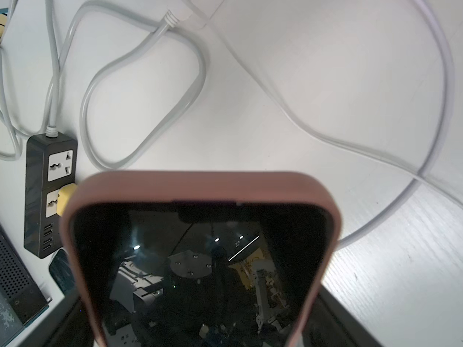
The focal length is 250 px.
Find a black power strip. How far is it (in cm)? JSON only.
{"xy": [49, 152], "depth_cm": 30.2}
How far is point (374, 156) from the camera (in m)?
0.197
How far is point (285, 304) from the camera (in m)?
0.082
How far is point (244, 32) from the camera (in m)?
0.224
